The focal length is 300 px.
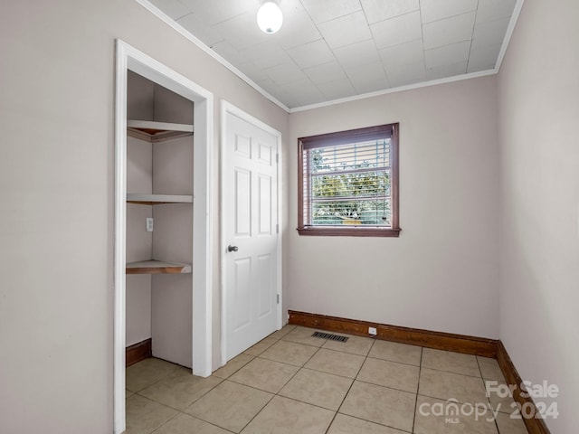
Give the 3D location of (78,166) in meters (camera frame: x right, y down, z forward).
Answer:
(-1.09, -0.26, 1.57)

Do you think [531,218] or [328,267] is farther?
[328,267]

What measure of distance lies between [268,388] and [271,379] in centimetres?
13

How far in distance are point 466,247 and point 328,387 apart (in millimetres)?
1784

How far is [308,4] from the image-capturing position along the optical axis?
1944 mm

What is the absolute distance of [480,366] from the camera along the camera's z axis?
2555mm

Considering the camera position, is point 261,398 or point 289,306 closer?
point 261,398

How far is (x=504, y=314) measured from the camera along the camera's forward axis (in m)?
2.53

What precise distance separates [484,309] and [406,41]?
7.94 ft

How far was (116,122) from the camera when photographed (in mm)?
1743

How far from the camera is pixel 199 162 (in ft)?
8.01

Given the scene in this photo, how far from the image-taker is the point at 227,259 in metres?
2.66

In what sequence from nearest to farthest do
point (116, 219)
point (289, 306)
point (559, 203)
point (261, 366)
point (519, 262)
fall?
point (559, 203), point (116, 219), point (519, 262), point (261, 366), point (289, 306)

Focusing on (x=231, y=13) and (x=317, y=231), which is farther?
(x=317, y=231)

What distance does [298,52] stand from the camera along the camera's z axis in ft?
8.20

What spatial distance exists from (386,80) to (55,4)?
261 centimetres

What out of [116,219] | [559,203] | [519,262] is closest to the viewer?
[559,203]

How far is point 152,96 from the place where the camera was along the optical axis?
2.83 metres

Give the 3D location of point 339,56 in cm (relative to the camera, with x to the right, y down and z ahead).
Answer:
(42, -136, 256)

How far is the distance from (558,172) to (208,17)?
225 cm

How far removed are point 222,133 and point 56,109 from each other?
48.9 inches

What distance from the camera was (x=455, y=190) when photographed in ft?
9.48

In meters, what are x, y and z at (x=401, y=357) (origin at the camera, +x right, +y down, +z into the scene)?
(1.01, 1.27, 2.74)
